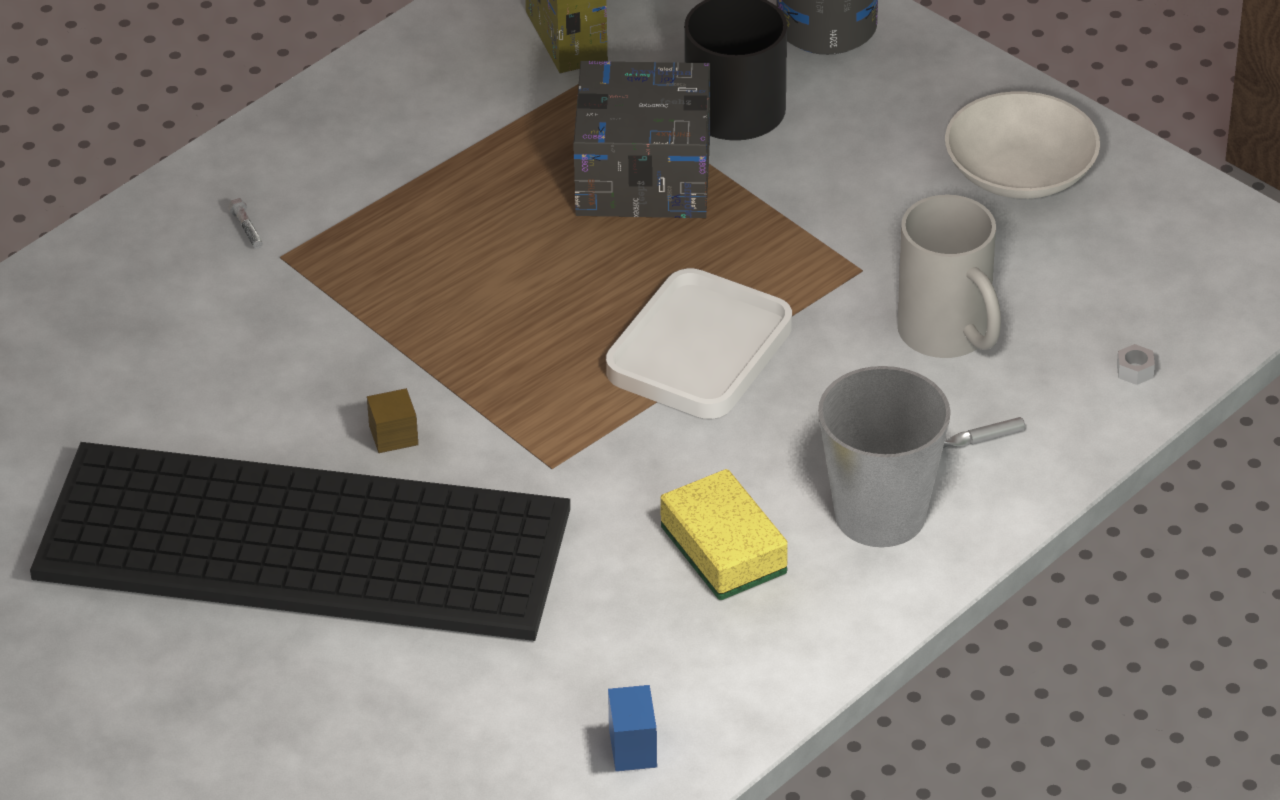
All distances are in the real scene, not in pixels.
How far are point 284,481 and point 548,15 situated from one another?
0.529 meters

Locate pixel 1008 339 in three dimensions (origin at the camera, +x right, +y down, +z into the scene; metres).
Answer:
(0.272, -0.045, 3.045)

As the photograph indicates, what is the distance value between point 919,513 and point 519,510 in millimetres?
280

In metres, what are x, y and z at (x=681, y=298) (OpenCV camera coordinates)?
(0.031, -0.076, 3.076)

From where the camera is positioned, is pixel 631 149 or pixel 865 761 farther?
pixel 865 761

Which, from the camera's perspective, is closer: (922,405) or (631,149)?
(922,405)

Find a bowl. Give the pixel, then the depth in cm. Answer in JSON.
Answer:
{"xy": [1022, 144], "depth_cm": 320.0}

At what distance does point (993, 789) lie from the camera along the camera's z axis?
3747 mm

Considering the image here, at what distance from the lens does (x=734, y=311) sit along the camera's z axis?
3064 millimetres

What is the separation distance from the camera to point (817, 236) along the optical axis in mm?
3131

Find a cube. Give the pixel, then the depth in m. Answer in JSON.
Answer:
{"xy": [392, 420], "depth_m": 2.948}

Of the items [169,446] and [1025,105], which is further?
[1025,105]

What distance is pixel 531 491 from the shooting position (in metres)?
2.936

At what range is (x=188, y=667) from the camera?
281.7 centimetres

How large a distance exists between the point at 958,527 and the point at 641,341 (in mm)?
294

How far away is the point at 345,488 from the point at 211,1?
178.0 cm

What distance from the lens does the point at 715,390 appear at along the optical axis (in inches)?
118.22

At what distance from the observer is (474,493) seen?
9.551 feet

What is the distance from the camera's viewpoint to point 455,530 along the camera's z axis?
9.464 ft
